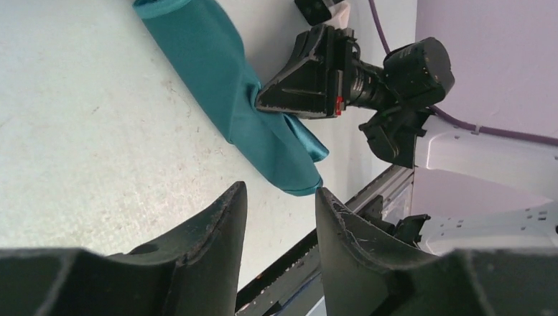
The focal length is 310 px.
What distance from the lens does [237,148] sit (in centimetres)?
34.0

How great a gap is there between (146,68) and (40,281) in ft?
0.84

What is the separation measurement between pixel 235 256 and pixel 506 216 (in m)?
0.44

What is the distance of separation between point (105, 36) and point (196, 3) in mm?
73

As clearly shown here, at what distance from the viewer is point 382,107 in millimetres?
393

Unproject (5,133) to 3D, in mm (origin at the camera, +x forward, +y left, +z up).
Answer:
(198, 175, 16)

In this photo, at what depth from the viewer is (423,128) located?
1.227 ft

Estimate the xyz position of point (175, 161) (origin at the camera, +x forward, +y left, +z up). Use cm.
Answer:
(29.3, 9.8, -0.3)

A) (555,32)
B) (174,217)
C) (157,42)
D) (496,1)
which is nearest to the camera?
(157,42)

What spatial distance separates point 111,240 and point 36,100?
0.12 m

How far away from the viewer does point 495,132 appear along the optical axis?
0.35 metres

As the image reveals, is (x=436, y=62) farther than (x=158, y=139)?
Yes

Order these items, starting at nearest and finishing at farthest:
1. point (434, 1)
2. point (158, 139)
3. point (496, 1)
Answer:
point (158, 139), point (496, 1), point (434, 1)

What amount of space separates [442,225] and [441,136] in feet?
0.63

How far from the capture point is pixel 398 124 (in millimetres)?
378

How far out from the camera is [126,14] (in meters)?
0.24

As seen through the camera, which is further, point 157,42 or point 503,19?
point 503,19

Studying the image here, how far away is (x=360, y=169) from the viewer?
0.59 meters

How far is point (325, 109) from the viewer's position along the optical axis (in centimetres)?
33.1

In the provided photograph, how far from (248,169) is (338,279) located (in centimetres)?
29.0

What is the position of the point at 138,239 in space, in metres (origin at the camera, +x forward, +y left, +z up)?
(0.280, 0.127, -0.074)

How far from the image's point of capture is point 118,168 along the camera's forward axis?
25.5 centimetres

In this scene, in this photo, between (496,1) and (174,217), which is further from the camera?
(496,1)
